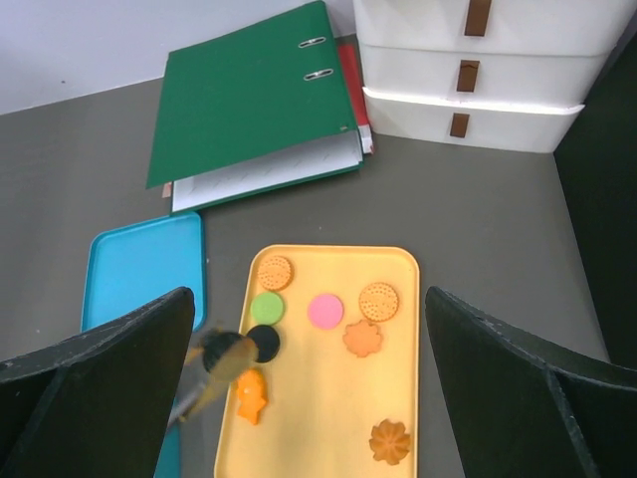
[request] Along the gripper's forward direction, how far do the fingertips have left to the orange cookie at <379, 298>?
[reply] 6.9 inches
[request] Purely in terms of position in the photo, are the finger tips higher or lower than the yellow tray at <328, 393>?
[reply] Higher
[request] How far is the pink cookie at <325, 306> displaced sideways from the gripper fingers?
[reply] Right: 0.5 inches
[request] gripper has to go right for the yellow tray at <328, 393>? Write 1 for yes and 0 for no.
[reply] 1
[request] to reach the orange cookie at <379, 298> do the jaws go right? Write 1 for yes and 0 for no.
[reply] 1
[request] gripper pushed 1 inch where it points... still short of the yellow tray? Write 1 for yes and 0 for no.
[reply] 1
